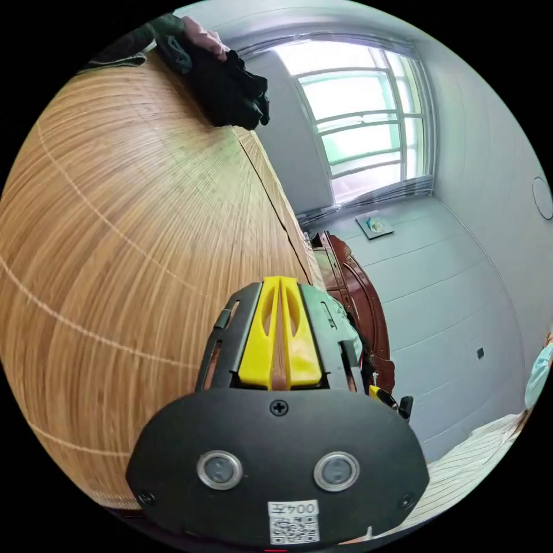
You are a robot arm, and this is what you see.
| the spot at pixel (415, 216) depth beyond the spot at pixel (337, 294) | 1.2 feet. |
| true distance the spot at pixel (361, 261) to the spot at pixel (354, 147) | 6.1 feet. |
| 3D dist the spot at pixel (323, 209) to the spot at pixel (415, 216) | 5.9 feet. |
| the spot at pixel (323, 209) depth value | 8.7 feet. |
| the spot at pixel (372, 158) z-depth | 6.6 feet. |
| depth at the spot at pixel (354, 147) | 6.1 feet. |
| the spot at pixel (361, 261) z distance from camera | 7.3 feet. |
| dist the spot at pixel (292, 165) to the spot at pixel (372, 158) | 4.8 feet. |
